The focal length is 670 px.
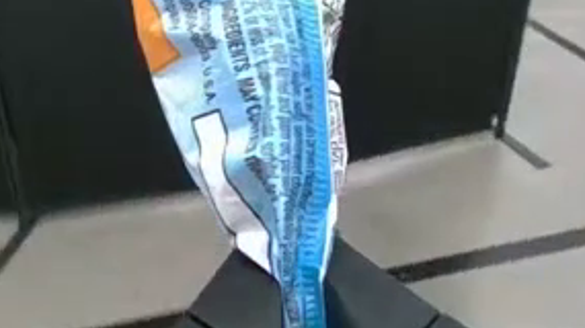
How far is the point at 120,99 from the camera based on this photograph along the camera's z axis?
180.1 centimetres

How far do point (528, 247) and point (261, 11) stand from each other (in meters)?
2.047

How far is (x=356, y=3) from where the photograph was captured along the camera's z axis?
188.1 cm

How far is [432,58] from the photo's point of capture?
6.870 feet

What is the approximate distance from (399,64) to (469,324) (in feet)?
2.587

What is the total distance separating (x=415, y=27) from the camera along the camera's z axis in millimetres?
1999

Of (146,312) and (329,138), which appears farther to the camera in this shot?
(146,312)

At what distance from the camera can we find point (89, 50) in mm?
1680

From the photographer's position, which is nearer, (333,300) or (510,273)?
(333,300)

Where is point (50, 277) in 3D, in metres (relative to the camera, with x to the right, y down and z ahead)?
(-0.697, 0.327, 1.857)

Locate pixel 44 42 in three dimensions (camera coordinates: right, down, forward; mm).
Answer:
(-635, -312, 1626)

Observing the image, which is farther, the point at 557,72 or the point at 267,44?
the point at 557,72

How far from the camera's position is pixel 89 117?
181.2 centimetres

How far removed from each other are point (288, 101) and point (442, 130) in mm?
2263

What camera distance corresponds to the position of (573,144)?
8.122 feet

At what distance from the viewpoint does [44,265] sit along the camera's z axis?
1.896 meters

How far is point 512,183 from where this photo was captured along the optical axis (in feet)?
7.434

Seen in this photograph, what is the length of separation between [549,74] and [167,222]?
5.890ft

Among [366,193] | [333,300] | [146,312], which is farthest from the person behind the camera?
[366,193]

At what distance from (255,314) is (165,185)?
2.016 meters

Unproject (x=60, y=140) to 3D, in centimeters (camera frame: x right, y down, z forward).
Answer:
(-66.1, -6.7, 183.0)

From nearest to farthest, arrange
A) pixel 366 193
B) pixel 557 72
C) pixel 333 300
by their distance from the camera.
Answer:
pixel 333 300
pixel 366 193
pixel 557 72
